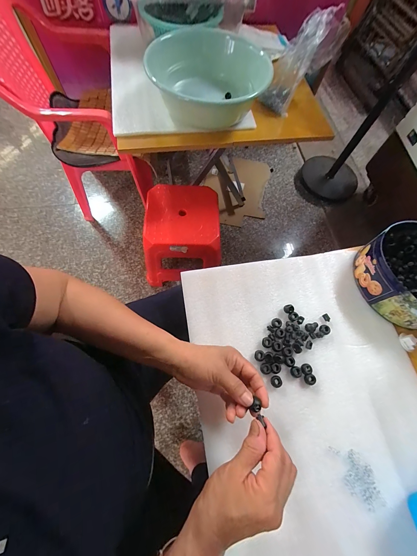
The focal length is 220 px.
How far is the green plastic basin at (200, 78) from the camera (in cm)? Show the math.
Opposite edges: (144, 71), (273, 71)
Real span: about 34.5 cm
Span in pixels = 273 - 144 = 129 px
Distance = focal length * real span / span in pixels = 220 * 34.5 / 129 = 58.8 cm
